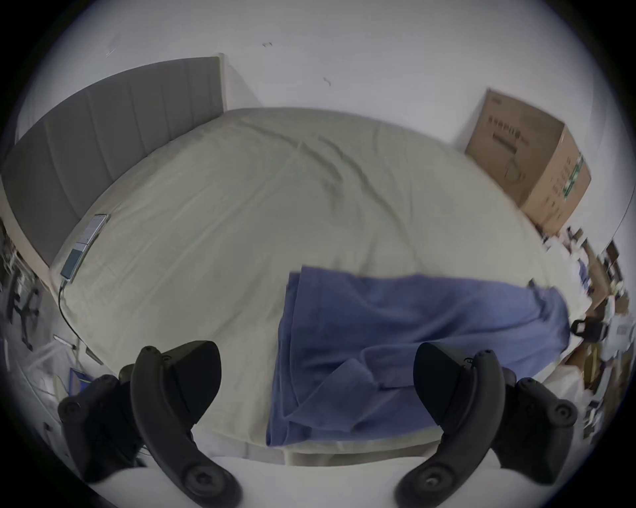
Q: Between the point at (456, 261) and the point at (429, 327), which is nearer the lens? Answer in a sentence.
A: The point at (429, 327) is closer to the camera.
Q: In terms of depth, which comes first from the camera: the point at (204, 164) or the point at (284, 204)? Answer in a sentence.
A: The point at (284, 204) is closer.
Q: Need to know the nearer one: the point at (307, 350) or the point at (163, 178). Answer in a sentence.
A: It looks like the point at (307, 350) is nearer.
